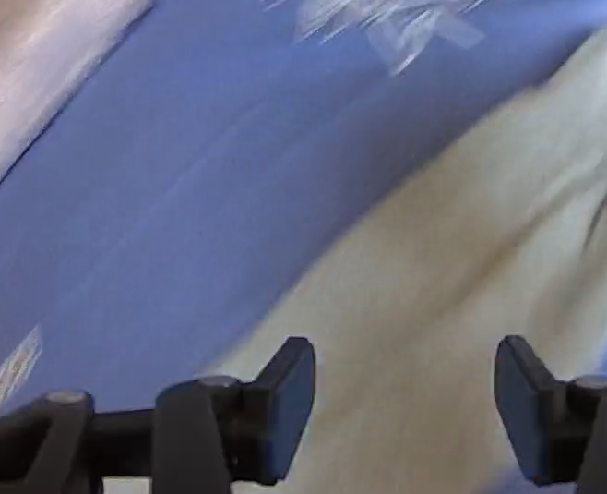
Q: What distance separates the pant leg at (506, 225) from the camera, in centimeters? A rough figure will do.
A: 26 centimeters.
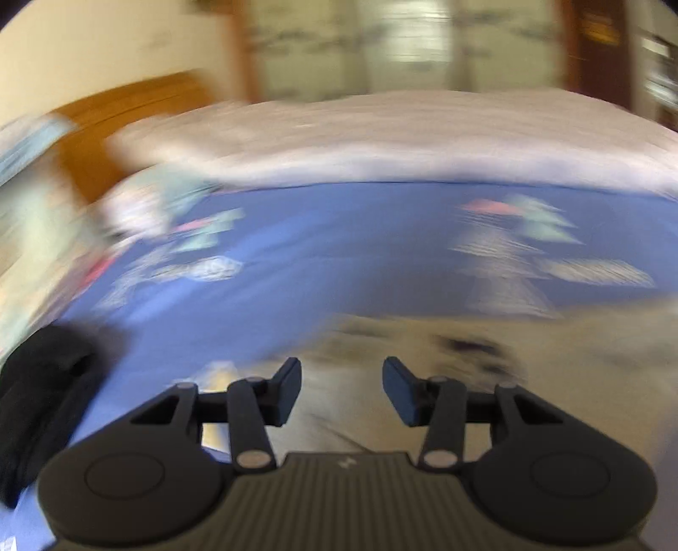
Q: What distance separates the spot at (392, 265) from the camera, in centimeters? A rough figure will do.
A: 41 centimeters.
